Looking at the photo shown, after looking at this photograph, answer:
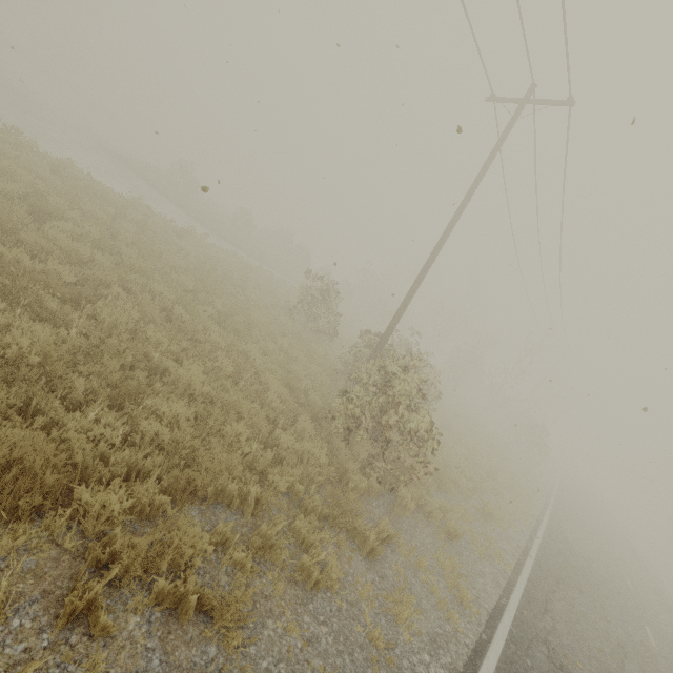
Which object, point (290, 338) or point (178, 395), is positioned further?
point (290, 338)

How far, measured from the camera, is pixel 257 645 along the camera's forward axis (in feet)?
11.4

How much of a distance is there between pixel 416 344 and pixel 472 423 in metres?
10.5

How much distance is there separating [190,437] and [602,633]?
11283 millimetres

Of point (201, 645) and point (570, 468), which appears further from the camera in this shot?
point (570, 468)

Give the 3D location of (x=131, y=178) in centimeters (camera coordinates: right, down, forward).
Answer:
(-1348, -1043, 2217)

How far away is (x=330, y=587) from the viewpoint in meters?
4.67

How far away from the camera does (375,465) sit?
8.23 m

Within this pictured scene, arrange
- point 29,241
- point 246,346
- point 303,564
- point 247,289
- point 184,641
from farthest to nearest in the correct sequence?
point 247,289 → point 246,346 → point 29,241 → point 303,564 → point 184,641

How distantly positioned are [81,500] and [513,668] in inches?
270

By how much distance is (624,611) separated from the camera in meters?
11.0

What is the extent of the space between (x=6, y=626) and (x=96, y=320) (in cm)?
508

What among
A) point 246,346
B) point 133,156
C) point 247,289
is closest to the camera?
point 246,346

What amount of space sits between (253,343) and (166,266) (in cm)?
383

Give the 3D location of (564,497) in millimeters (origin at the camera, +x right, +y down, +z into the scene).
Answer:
(15878, 11258, 23469)

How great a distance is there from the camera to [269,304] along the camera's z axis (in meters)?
15.2

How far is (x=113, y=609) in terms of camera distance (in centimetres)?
293

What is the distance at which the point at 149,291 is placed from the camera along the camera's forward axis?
29.2 ft

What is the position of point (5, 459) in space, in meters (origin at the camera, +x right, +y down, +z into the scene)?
(-3.02, 1.12, 3.08)

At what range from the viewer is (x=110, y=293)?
7.20 meters
